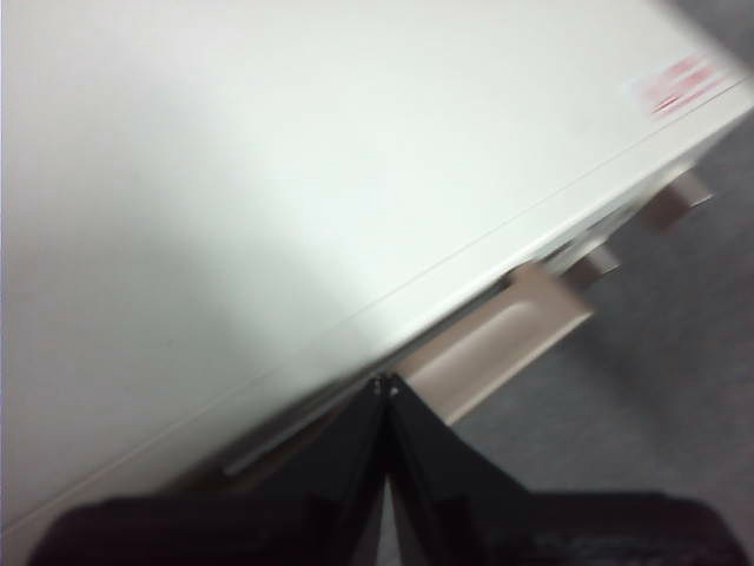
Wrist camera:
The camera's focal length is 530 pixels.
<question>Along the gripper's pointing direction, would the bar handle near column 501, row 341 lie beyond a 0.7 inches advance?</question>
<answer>yes</answer>
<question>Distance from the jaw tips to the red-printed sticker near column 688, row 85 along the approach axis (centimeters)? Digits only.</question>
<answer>12.3</answer>
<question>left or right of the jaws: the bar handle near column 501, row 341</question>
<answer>right</answer>
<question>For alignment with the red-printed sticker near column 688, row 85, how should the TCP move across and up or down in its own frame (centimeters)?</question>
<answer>11.9 right, then 7.0 up</answer>
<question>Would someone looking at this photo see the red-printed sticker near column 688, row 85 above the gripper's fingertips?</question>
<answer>yes</answer>
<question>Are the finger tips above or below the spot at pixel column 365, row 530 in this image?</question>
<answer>above</answer>
